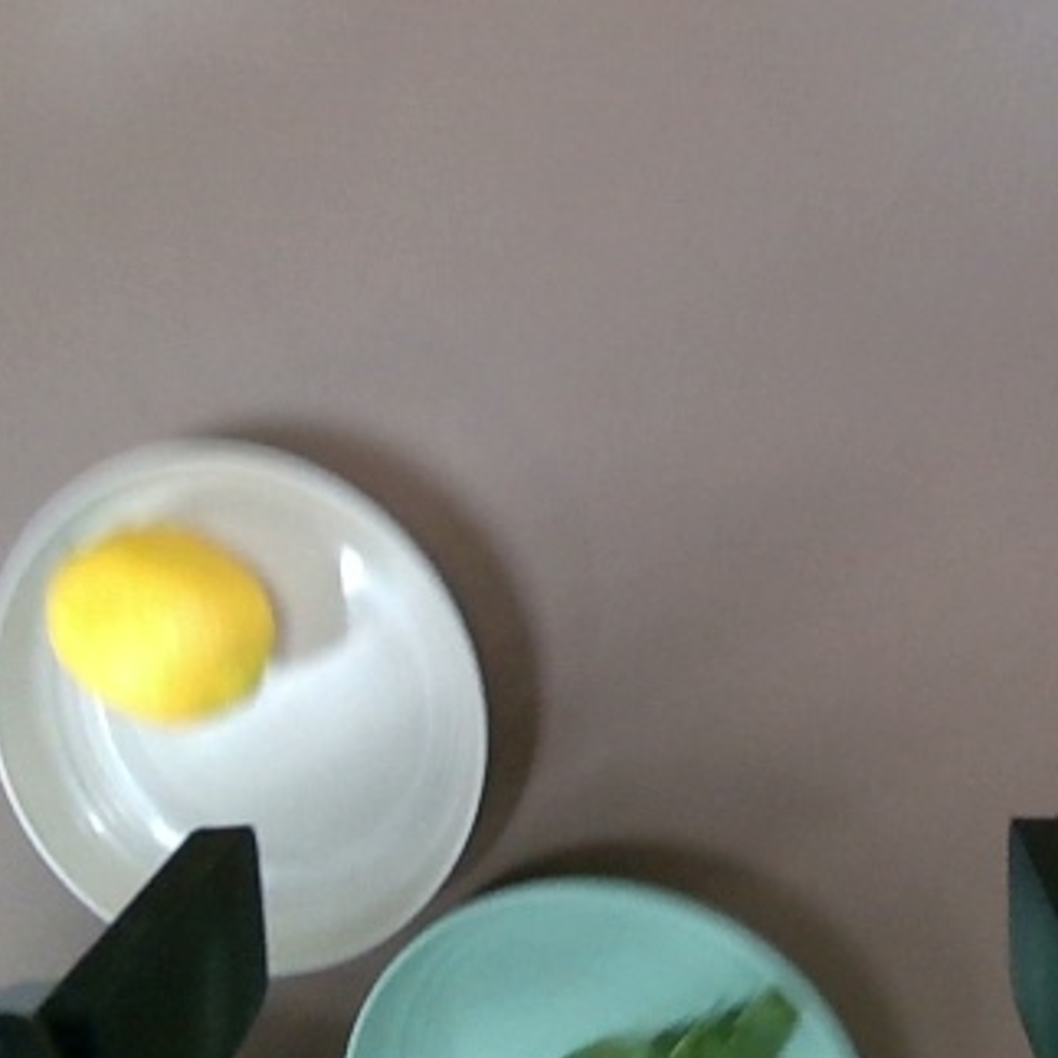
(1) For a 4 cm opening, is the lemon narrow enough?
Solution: no
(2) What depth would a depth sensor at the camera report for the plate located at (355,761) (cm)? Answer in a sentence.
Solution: The plate located at (355,761) has a depth from the camera of 46.3 cm.
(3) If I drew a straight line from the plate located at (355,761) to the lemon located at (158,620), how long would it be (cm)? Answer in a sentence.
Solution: The distance from the plate located at (355,761) to the lemon located at (158,620) is 8.8 cm.
